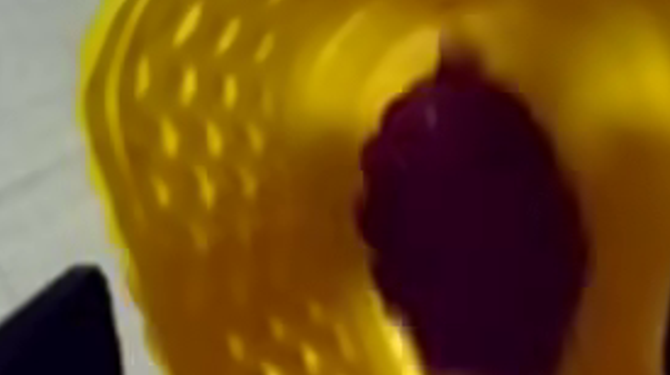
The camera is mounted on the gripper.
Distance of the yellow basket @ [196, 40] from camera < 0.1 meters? no
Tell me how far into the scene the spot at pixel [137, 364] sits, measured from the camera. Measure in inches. about 13.0 inches
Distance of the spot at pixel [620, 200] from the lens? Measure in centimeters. about 28.9 centimeters
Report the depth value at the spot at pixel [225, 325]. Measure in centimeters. about 24.2 centimeters
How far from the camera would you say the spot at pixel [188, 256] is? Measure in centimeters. about 23.7 centimeters
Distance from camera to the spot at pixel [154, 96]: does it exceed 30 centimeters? no
